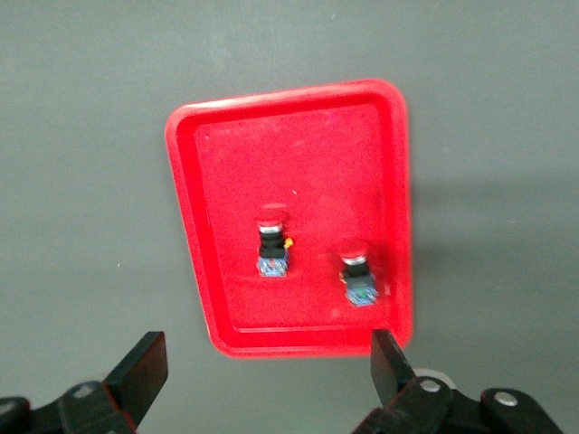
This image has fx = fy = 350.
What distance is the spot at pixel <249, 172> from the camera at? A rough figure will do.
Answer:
17 inches
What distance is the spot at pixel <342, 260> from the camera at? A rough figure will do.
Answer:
18 inches
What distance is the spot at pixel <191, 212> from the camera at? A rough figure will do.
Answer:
17 inches
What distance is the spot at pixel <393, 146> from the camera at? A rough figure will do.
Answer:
15 inches
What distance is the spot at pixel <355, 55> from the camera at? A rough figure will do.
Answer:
15 inches
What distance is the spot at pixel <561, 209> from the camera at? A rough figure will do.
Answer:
16 inches
